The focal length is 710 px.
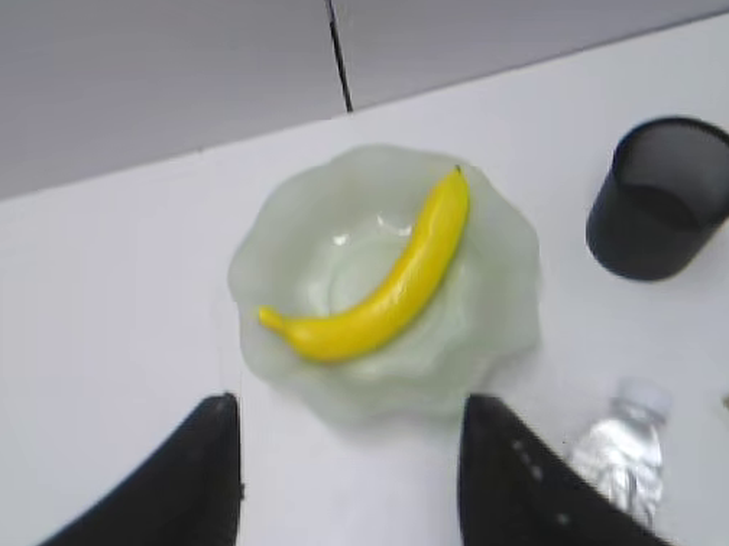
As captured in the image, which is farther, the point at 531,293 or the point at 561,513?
the point at 531,293

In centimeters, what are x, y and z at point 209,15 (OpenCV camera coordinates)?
(-10.5, -17.4, 47.4)

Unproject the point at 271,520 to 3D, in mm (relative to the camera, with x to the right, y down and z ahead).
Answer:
(-64, 168, 486)

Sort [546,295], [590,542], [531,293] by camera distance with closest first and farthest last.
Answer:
[590,542] < [531,293] < [546,295]

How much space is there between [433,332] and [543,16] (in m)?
0.262

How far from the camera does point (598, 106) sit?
0.581 meters

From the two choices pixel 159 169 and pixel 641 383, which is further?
pixel 159 169

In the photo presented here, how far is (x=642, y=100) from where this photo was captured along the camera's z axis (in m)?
0.579

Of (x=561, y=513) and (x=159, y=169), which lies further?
(x=159, y=169)

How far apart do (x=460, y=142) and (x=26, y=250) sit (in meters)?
0.370

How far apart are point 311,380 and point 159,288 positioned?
6.02 inches

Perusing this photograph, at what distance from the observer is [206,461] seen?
0.310 feet

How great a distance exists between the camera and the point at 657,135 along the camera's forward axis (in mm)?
471

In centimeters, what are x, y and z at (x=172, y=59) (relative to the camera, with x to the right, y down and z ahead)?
(-13.8, -15.4, 50.5)

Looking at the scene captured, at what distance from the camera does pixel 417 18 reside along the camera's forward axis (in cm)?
52.7

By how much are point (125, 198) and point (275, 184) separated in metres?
0.129

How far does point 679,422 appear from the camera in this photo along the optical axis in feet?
1.598

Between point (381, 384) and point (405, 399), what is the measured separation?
21 millimetres

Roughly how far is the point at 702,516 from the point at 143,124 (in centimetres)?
48.3

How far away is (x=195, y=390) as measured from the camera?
525mm

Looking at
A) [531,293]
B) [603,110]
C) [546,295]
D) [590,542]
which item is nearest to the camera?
[590,542]

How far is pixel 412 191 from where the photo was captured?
0.532 meters

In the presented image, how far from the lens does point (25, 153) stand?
1.838ft
